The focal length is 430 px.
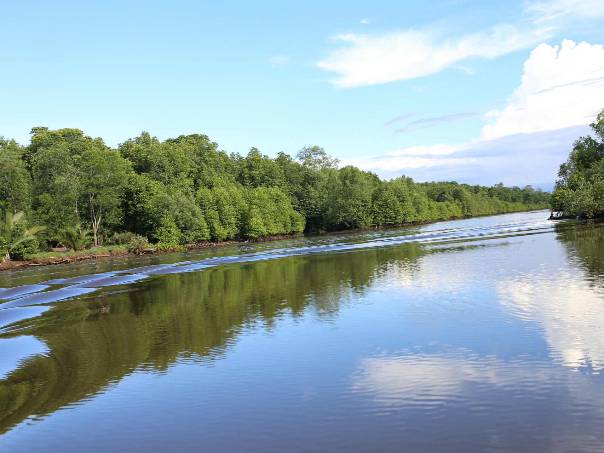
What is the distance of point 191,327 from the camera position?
11.0 metres

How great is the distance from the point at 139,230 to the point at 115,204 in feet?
18.6

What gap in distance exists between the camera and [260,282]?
1865 cm

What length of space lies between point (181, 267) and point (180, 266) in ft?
3.63

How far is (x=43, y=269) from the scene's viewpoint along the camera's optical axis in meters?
37.8

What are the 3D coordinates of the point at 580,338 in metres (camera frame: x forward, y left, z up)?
(7.66, -4.96, -1.99)

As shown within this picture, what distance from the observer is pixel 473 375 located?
6.43 metres

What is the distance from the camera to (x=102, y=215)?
207 ft

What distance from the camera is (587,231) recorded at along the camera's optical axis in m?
31.0

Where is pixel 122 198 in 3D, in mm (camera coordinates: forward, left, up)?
(67418, 28466, 4403)

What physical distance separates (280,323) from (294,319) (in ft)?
1.73

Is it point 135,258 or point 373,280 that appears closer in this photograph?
point 373,280

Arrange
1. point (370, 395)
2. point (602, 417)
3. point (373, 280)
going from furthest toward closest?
1. point (373, 280)
2. point (370, 395)
3. point (602, 417)

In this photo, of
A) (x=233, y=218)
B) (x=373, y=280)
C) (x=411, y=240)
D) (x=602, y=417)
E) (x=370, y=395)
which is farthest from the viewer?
(x=233, y=218)

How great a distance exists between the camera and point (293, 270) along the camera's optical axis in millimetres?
22543

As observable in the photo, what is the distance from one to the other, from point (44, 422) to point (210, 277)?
16.3 m

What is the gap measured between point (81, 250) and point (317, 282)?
4317 centimetres

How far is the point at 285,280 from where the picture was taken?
18.6 meters

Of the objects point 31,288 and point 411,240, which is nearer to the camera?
point 31,288

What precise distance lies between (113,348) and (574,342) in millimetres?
9232

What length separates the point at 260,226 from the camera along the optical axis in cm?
7590

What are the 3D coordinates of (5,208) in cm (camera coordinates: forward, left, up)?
(4784, 3361, 202)

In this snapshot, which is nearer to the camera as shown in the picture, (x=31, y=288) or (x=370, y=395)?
(x=370, y=395)
